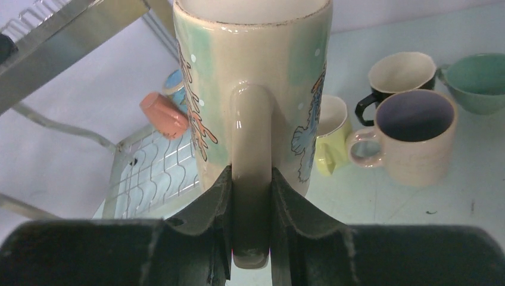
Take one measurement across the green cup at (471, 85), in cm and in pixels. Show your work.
True span ≈ 8.4 cm
Opposite edges: (471, 56), (471, 112)
Span in pixels = 112 - 56 = 56 px
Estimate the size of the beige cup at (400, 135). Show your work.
True span ≈ 12.9 cm
Opposite edges: (393, 179), (408, 91)
Span in pixels = sqrt((408 - 393)^2 + (179 - 91)^2) = 89 px
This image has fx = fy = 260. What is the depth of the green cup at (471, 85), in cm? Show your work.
Depth = focal length * true span / span in pixels = 260 * 8.4 / 56 = 39.0 cm
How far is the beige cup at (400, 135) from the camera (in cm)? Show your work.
Depth = focal length * true span / span in pixels = 260 * 12.9 / 89 = 37.7 cm
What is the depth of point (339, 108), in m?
0.382
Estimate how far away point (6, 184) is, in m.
0.593
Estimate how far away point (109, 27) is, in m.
0.262
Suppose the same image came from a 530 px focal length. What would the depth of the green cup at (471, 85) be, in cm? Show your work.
Depth = focal length * true span / span in pixels = 530 * 8.4 / 56 = 79.5 cm
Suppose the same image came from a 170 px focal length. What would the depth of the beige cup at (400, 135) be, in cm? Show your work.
Depth = focal length * true span / span in pixels = 170 * 12.9 / 89 = 24.6 cm
